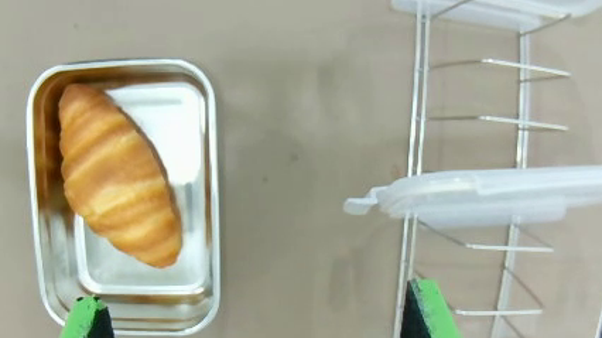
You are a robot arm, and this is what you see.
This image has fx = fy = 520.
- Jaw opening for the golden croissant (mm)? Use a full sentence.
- The breadth of the golden croissant is about 71 millimetres.
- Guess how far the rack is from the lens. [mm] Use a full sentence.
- From the lens, the rack is about 385 millimetres away.
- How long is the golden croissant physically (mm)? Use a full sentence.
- Tip to tip, the golden croissant measures about 132 millimetres.
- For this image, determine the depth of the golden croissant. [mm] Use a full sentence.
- The camera sees the golden croissant at a depth of 335 millimetres.
